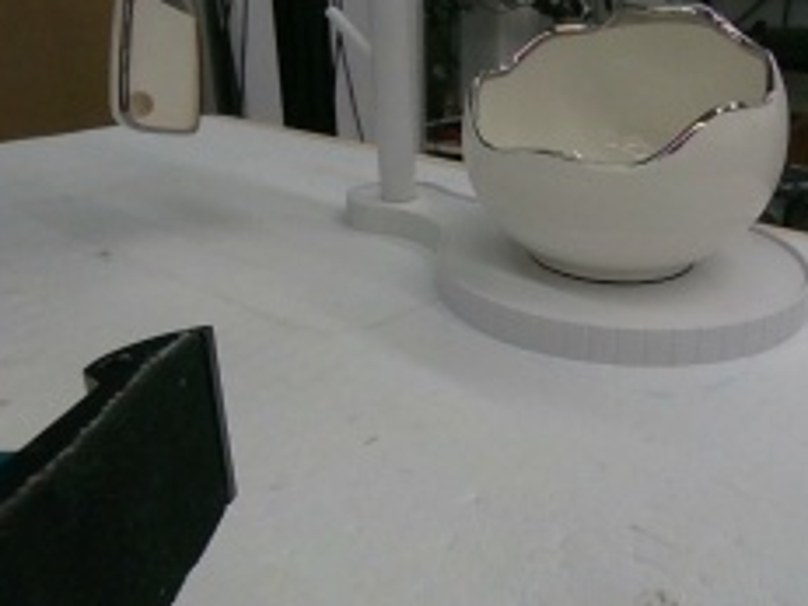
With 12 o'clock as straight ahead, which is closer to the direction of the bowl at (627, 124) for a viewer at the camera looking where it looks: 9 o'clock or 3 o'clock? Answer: 3 o'clock
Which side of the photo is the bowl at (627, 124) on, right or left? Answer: Right
